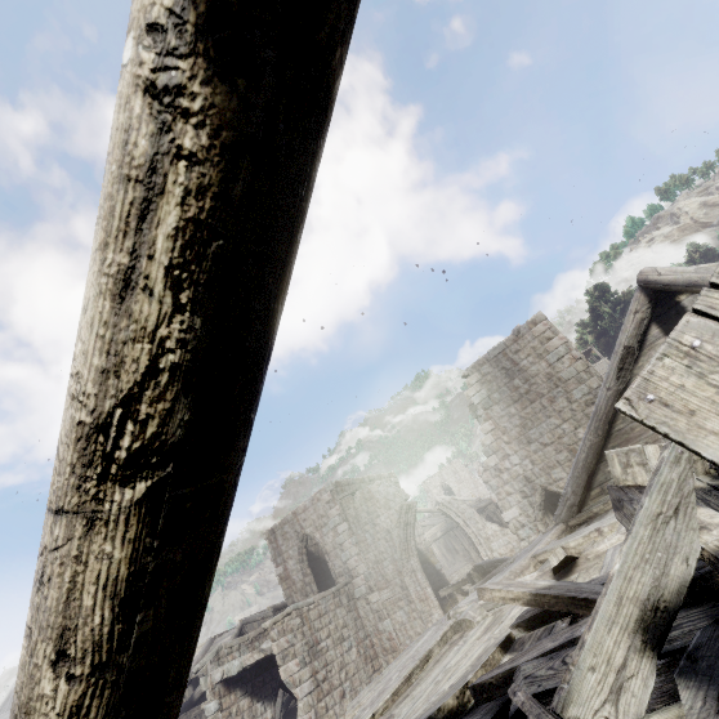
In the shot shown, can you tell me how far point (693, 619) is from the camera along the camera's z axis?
5.50 ft

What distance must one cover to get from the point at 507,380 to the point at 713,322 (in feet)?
56.1

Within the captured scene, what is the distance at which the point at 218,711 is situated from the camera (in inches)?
626

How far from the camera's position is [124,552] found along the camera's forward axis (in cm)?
96

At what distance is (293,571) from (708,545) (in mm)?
23821

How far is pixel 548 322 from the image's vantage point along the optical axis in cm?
1629

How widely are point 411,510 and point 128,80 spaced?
65.1 ft

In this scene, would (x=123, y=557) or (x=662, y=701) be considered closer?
(x=123, y=557)

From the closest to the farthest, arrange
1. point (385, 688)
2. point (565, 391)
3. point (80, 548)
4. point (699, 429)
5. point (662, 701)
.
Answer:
1. point (699, 429)
2. point (80, 548)
3. point (662, 701)
4. point (385, 688)
5. point (565, 391)

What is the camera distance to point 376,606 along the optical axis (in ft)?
60.9

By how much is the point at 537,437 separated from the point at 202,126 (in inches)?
675

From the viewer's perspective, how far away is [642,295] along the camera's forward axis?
7.93 meters

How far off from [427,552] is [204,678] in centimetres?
1215

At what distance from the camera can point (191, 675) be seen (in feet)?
80.4

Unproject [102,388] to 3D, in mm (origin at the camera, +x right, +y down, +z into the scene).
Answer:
(-536, 63, 892)

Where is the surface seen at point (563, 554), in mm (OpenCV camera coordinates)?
(2213, 2113, 4315)

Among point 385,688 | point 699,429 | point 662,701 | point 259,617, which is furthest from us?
point 259,617

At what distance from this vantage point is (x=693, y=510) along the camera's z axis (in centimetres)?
146

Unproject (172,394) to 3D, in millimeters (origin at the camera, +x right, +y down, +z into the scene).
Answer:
(-402, 78, 911)

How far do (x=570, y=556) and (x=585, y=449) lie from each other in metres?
4.67

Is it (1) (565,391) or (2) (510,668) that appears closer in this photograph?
(2) (510,668)

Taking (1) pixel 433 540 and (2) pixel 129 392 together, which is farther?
(1) pixel 433 540

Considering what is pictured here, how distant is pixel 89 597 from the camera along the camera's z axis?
3.17ft
